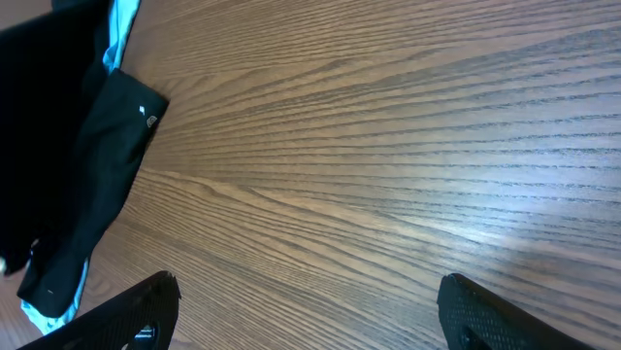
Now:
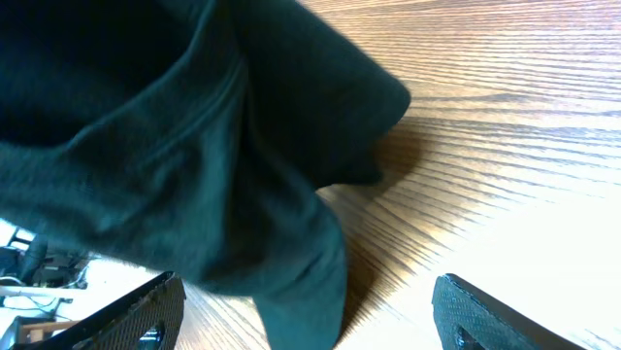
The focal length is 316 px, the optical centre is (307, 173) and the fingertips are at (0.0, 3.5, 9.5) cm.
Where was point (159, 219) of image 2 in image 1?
out of view
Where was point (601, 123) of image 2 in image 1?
[408, 67]
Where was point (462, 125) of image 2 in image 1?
[310, 99]
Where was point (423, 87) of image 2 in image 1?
[271, 72]
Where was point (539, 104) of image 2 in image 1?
[362, 63]
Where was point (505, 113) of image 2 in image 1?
[340, 78]
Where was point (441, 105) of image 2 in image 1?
[290, 85]
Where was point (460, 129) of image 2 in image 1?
[309, 103]
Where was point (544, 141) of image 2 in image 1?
[374, 94]
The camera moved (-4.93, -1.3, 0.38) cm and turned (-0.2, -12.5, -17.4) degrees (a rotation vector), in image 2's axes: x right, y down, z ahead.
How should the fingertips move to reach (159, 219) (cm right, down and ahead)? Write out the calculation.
Match in image 1: out of view, so can't triangulate
Depth ≈ 15.7 cm
Right of the camera = (x - centre x) × depth / focal length = (159 - 307) × 15.7 / 316 = -7.4 cm
Down from the camera = (y - centre y) × depth / focal length = (219 - 173) × 15.7 / 316 = 2.3 cm
Offset = (right, down, depth) - fingertips = (-7.4, 2.3, 15.7) - (0.0, 3.5, 9.5) = (-7.4, -1.2, 6.2) cm
If I closed now, would that point be between the fingertips? no
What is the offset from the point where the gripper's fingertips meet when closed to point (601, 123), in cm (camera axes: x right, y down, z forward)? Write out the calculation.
Match in image 1: (408, 67)
Lens distortion: small
Corrected for the turn = (408, 67) rotated by (0.2, 12.5, 17.4) degrees = (522, 104)
Parallax in x = 522 - 601 = -79 px
Pixels from centre = 522 - 307 = 215 px
Depth = (focal length × move right - pixels from centre × move ahead) / parallax = (316 × (-4.93) - 215 × 0.38) / (-79) = (-1557.88 - 81.7) / (-79) = -1639.58 / (-79) = 20.8 cm
Right of the camera ≈ 19.6 cm
Down from the camera ≈ -3.3 cm
Offset = (right, down, depth) - fingertips = (19.6, -3.3, 20.8) - (0.0, 3.5, 9.5) = (19.6, -6.8, 11.3) cm
If I closed now, would that point be between the fingertips? no
